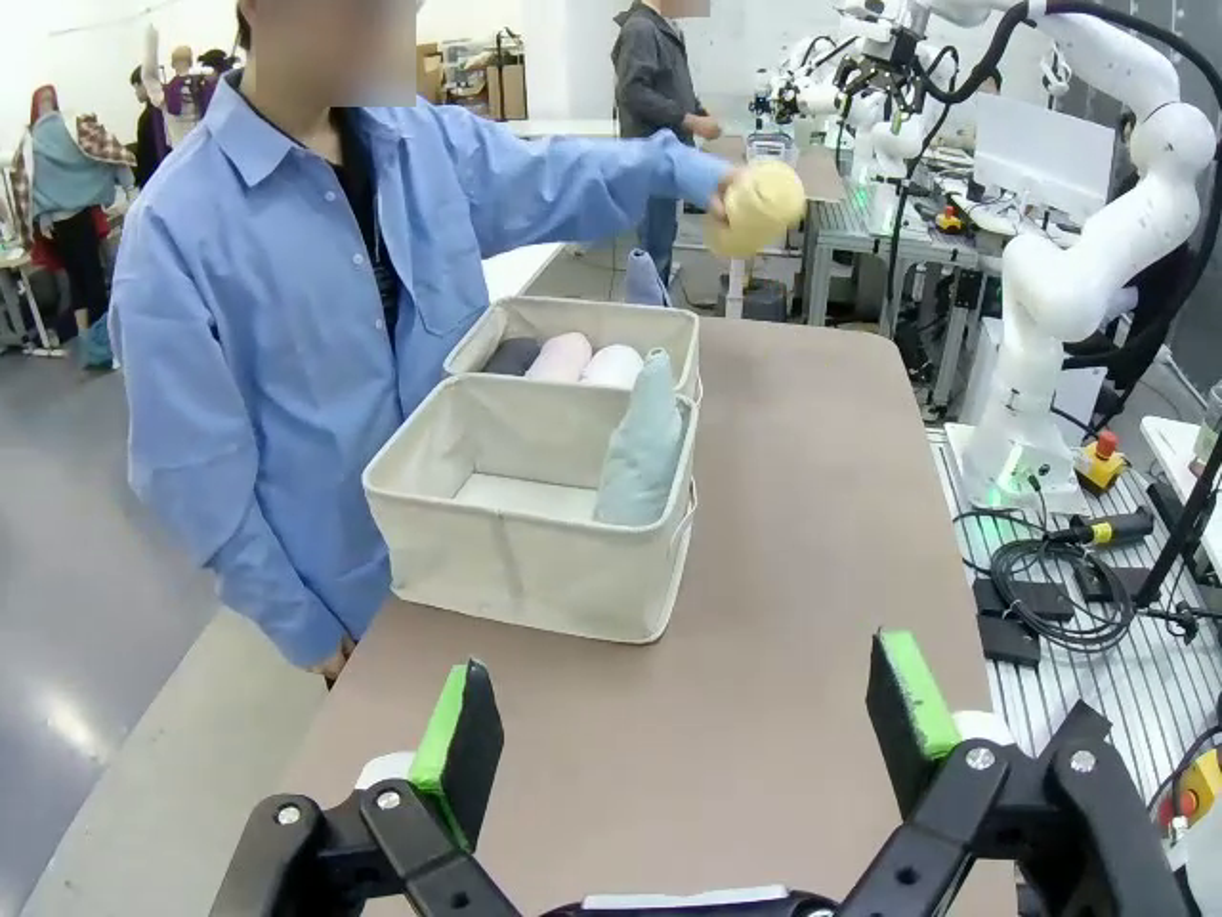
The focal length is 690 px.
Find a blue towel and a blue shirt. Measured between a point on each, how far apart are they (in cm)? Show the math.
Blue towel: at (646, 440), depth: about 64.1 cm
Blue shirt: at (270, 386), depth: about 61.1 cm
Offset across the image: about 36.5 cm
Depth offset = 64.1 - 61.1 = 3.0 cm
Total distance = sqrt(offset across the image^2 + depth offset^2) = sqrt(36.5^2 + 3.0^2) = 36.6 cm
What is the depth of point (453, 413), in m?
0.764
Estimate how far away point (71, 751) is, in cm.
135.6
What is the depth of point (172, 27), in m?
3.236
